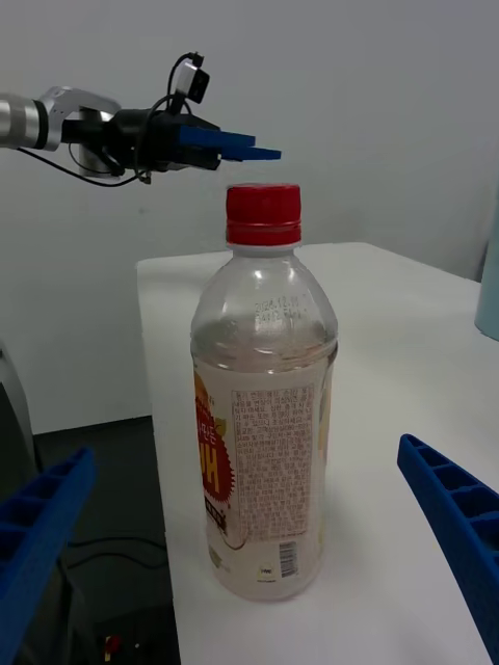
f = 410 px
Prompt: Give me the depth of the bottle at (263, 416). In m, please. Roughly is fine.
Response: It's roughly 0.17 m from the lens.

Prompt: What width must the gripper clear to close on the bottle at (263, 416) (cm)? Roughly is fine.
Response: Roughly 6 cm.

